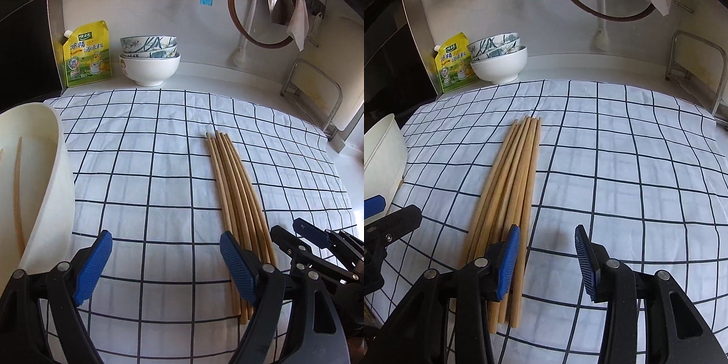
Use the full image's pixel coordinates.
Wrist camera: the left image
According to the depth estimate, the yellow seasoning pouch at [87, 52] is 29 cm from the camera.
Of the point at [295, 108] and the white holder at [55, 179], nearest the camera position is the white holder at [55, 179].
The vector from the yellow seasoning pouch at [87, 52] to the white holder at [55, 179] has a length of 41 cm.
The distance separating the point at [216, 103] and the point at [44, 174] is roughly 30 cm.
